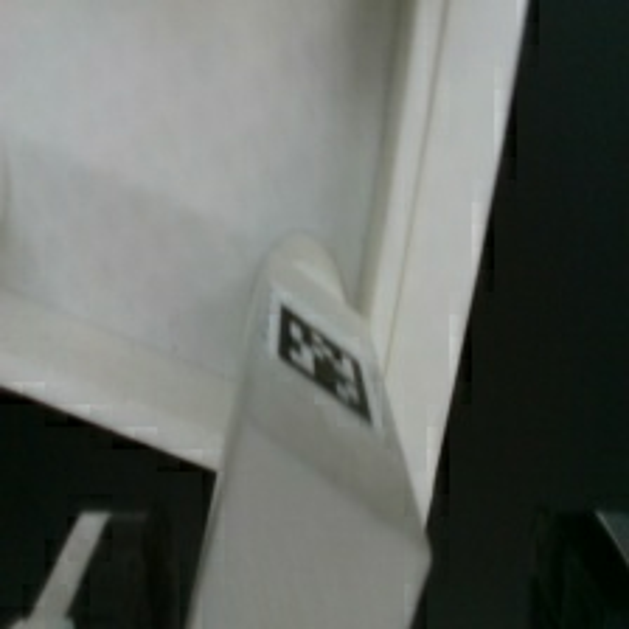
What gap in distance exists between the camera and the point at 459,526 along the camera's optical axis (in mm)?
172

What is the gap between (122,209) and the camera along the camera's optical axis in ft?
0.480

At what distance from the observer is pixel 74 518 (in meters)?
0.166

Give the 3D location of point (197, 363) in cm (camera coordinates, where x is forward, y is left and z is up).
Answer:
(15.6, 4.2, -1.1)

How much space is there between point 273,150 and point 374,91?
0.113 feet

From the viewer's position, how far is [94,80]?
140 millimetres

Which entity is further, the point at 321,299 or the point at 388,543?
the point at 321,299

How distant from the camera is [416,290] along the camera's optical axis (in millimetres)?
128

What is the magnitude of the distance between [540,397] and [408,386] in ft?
0.212

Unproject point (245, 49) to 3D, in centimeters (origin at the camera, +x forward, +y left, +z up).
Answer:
(14.0, 2.3, 4.6)

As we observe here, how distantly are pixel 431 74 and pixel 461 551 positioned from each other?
0.354 feet

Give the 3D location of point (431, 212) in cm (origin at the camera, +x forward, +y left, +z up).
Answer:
(12.4, -3.1, 1.5)

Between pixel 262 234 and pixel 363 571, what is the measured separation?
0.310 feet

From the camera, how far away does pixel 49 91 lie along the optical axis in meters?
0.140

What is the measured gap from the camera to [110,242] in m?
0.148

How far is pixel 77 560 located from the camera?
7.1cm

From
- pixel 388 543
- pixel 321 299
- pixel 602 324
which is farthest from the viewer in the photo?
pixel 602 324

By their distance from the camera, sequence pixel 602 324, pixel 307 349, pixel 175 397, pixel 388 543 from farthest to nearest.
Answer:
pixel 602 324
pixel 175 397
pixel 307 349
pixel 388 543

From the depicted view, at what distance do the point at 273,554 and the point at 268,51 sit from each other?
0.100m

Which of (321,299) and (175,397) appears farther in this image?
(175,397)

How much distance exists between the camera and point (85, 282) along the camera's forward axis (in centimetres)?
15.0

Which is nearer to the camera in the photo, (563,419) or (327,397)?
(327,397)
